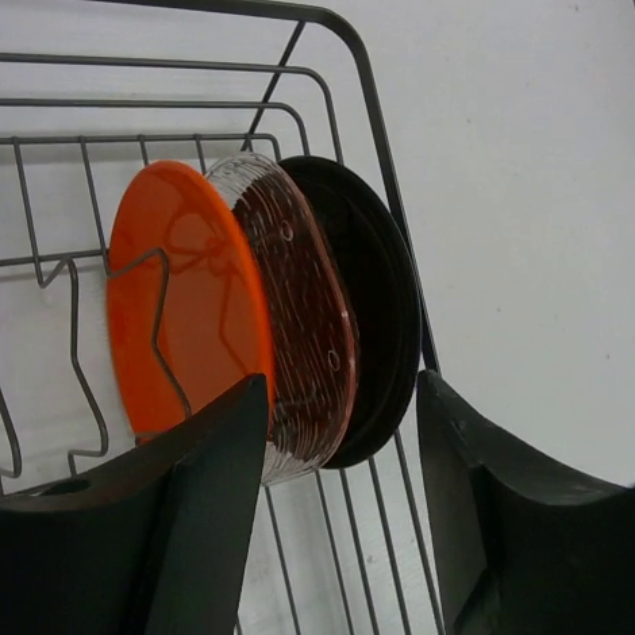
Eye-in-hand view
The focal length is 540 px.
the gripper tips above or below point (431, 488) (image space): above
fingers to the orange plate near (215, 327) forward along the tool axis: 44 millimeters
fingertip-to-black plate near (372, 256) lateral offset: right by 11 millimeters
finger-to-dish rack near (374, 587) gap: 246 millimeters
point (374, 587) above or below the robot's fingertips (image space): below
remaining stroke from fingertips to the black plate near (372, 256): 84 millimeters
